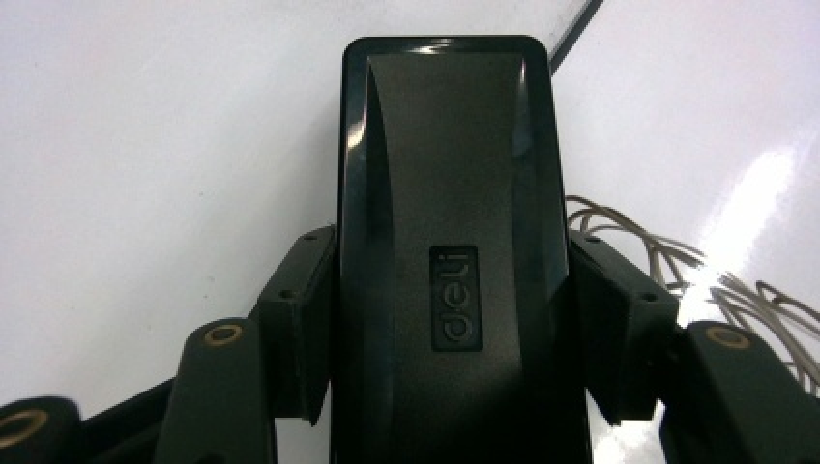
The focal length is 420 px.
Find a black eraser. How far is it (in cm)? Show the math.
Pixel: (455, 252)
Endpoints: (339, 250), (565, 250)
Size in pixels = 565 - 339 = 226 px
Actual size ≈ 4.2 cm
Depth = focal length × actual size / size in pixels = 420 × 4.2 / 226 = 7.8 cm
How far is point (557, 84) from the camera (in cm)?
13.0
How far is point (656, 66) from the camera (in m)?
0.13
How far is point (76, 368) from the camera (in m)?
0.12
